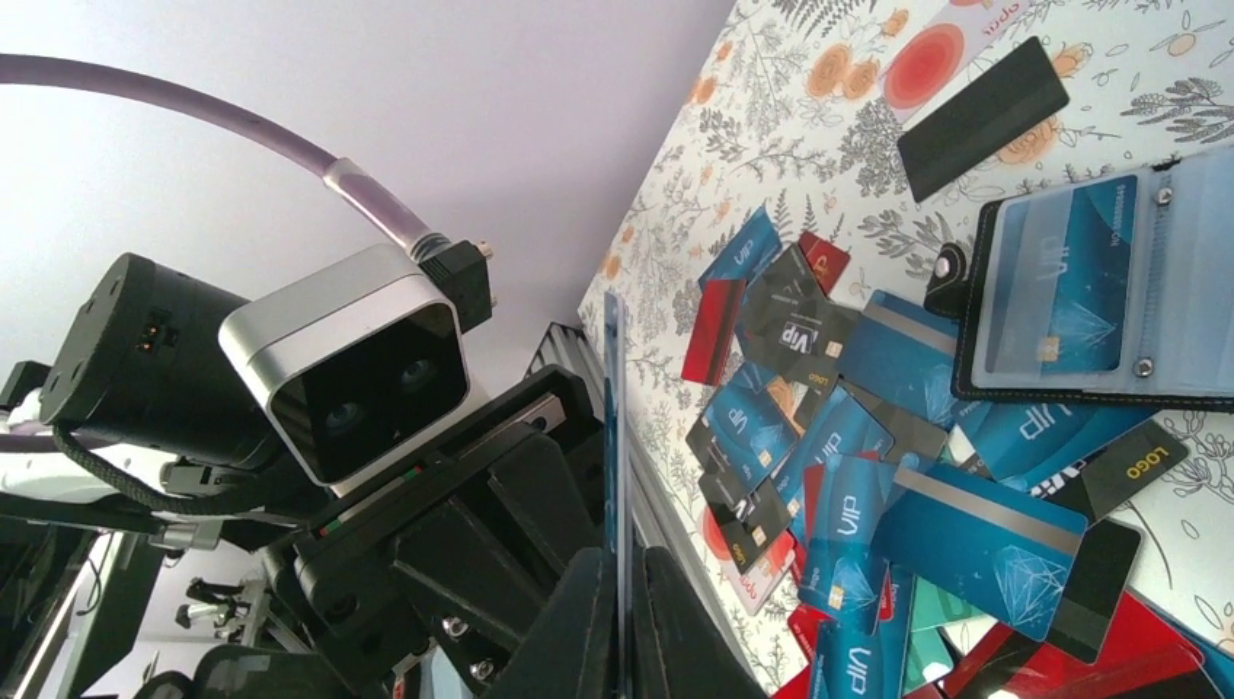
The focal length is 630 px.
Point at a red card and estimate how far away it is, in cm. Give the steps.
Position in the image: (722, 290)
Edge pixels: (700, 382), (726, 280)
Apparent size = sqrt((726 - 700)^2 + (382 - 280)^2) = 105 px
Actual size ≈ 8.4 cm
Depth = focal length * actual size / apparent size = 630 * 8.4 / 105 = 50.4 cm
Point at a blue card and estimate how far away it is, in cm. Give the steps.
Position in the image: (987, 542)
Edge pixels: (882, 513), (1065, 579)
Apparent size = sqrt((1065 - 882)^2 + (579 - 513)^2) = 195 px
Actual size ≈ 8.3 cm
Depth = focal length * actual size / apparent size = 630 * 8.3 / 195 = 26.8 cm
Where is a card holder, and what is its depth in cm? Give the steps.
Position in the image: (1090, 302)
Edge pixels: (1080, 184), (1080, 401)
Apparent size = 401 - 184 = 217 px
Actual size ≈ 9.7 cm
Depth = focal length * actual size / apparent size = 630 * 9.7 / 217 = 28.2 cm
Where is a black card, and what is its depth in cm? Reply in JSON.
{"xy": [1009, 101], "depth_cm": 32.8}
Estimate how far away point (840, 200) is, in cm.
41.7
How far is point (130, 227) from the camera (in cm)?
59.4
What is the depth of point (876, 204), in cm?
38.9
